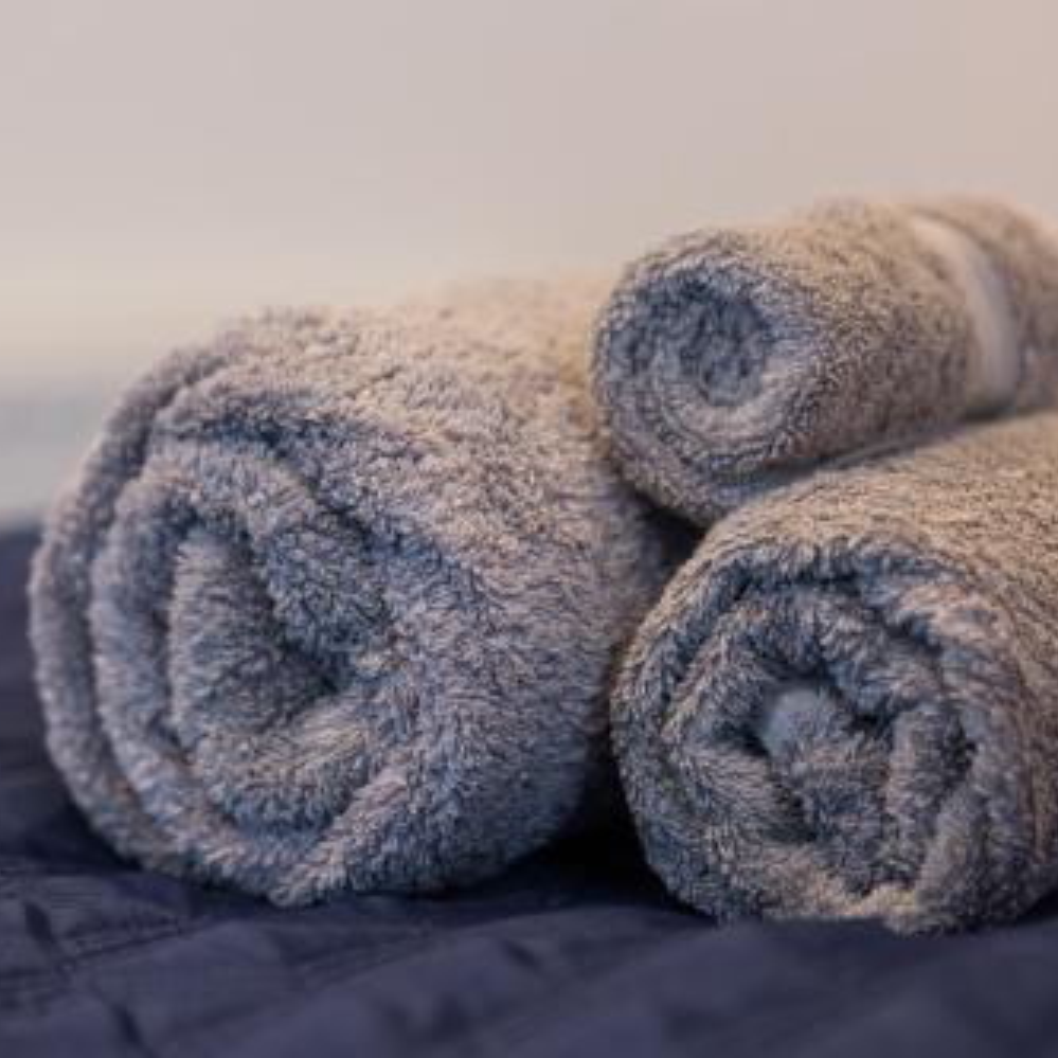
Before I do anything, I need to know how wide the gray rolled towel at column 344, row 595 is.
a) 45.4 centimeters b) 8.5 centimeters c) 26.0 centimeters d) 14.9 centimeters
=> d) 14.9 centimeters
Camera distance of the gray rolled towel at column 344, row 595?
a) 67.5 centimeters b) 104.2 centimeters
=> a) 67.5 centimeters
